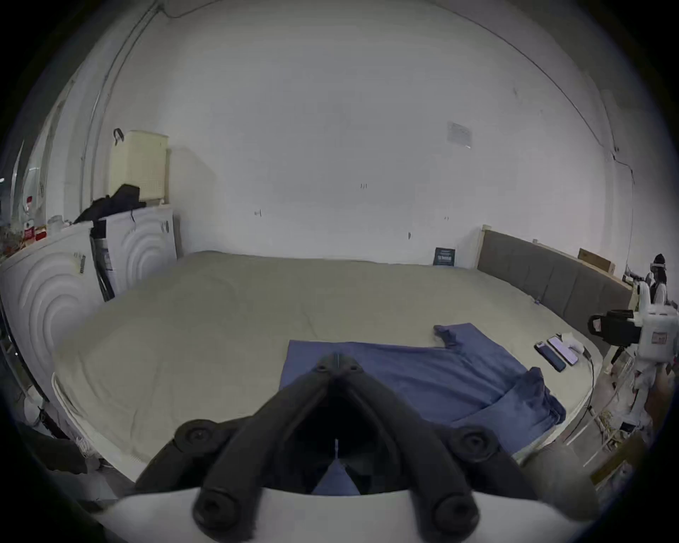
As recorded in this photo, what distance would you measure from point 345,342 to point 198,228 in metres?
1.262

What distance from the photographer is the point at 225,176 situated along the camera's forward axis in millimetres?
1041

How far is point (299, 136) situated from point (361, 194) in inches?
20.64

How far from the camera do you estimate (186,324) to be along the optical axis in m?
0.458

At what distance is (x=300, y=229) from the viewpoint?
119.6cm

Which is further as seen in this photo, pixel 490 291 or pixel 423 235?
pixel 423 235

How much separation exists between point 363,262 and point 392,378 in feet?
2.942

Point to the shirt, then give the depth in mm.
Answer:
[422, 371], 404 mm

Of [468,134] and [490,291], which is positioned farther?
[468,134]

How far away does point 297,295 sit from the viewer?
714 millimetres

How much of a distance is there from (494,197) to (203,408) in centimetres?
192.8

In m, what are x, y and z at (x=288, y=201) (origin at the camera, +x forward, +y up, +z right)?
(1.133, 0.425, -0.311)

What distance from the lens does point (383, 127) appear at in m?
1.012

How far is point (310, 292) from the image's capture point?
2.464 feet

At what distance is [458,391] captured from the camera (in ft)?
1.115

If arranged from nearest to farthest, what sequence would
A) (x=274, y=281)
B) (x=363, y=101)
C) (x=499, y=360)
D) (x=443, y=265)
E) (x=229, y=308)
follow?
(x=499, y=360)
(x=229, y=308)
(x=274, y=281)
(x=363, y=101)
(x=443, y=265)

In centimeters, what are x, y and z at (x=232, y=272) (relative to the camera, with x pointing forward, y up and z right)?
(85.9, 0.0, -50.4)

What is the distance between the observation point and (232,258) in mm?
1066
